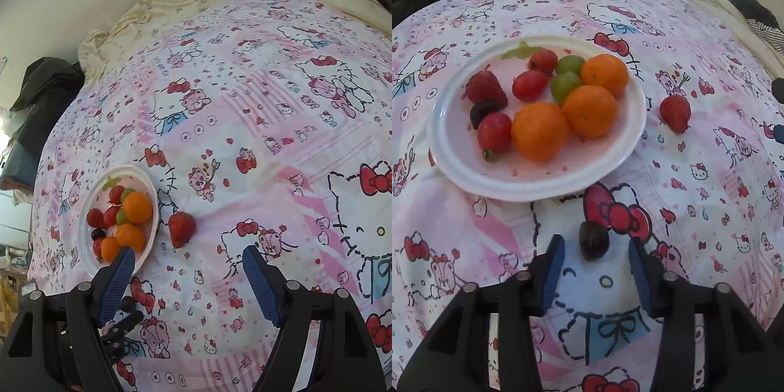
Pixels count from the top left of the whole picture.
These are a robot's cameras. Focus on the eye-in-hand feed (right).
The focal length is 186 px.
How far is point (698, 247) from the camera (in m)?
0.130
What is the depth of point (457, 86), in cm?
12.2
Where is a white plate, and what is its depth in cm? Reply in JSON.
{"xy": [540, 187], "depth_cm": 11.4}
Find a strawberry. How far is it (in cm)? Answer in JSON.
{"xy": [675, 114], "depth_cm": 14.8}
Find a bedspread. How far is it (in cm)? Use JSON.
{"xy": [699, 210], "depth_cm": 14.1}
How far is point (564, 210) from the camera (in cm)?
12.9
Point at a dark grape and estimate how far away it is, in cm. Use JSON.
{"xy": [594, 243], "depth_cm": 11.2}
